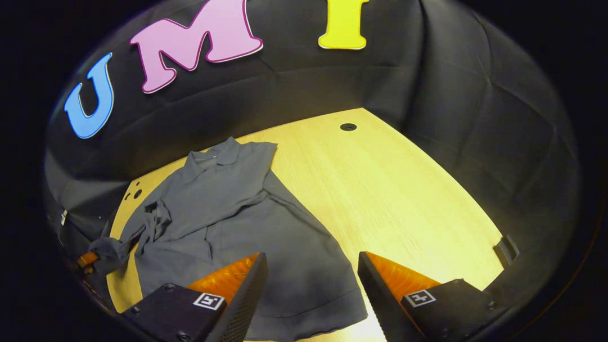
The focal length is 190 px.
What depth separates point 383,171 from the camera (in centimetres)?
39.8

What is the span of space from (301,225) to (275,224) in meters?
0.050

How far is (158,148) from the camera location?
19.96 inches

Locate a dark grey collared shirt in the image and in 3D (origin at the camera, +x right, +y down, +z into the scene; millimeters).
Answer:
(228, 209), at (-162, 91, 352)

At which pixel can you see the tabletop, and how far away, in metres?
(348, 126), 0.587 metres

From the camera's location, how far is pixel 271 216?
34.0 centimetres

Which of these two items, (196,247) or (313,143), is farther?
(313,143)

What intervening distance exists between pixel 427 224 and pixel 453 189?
14.1cm

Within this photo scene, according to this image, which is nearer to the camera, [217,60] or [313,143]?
[217,60]

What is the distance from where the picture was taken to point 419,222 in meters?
0.275

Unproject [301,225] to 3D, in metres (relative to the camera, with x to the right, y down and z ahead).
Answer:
(-0.004, 0.112, 0.316)

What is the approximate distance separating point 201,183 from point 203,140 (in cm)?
22.0

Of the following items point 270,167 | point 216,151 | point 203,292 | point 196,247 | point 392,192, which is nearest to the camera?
point 203,292

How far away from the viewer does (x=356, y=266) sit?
238 millimetres

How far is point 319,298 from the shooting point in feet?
0.659

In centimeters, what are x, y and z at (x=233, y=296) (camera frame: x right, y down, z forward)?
(-4.0, 7.7, 7.0)

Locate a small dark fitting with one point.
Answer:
[506, 248]

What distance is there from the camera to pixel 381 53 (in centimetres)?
45.5

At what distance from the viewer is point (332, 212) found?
0.333 metres

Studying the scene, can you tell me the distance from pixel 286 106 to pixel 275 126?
10.3 centimetres

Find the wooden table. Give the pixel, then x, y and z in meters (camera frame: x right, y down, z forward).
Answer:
(396,198), at (0.190, 0.061, 0.330)
